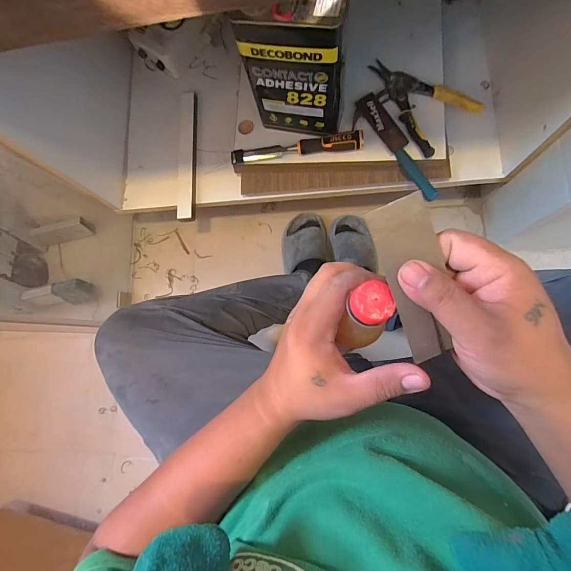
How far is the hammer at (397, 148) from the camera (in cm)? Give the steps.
Opposite edges: (357, 100), (431, 201)
True size across the view ≈ 25.3 cm
Apparent size = √((431 - 357)² + (201 - 100)²) = 125 px
Focal length ≈ 320 px
Depth = focal length × true size / apparent size = 320 × 25.3 / 125 = 64.8 cm
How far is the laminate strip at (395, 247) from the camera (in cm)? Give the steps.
Opposite edges: (392, 201), (437, 354)
True size across the view ≈ 10.9 cm
Apparent size = √((437 - 392)² + (354 - 201)²) = 159 px
Depth = focal length × true size / apparent size = 320 × 10.9 / 159 = 21.9 cm
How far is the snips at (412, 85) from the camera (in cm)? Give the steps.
Opposite edges: (367, 67), (484, 108)
True size across the view ≈ 25.1 cm
Apparent size = √((484 - 367)² + (108 - 67)²) = 124 px
Depth = focal length × true size / apparent size = 320 × 25.1 / 124 = 64.8 cm
